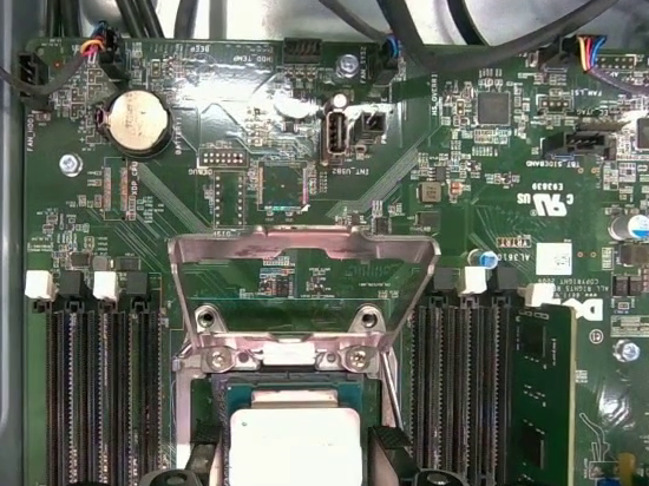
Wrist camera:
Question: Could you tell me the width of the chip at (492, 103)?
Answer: I'd say 1.1 cm.

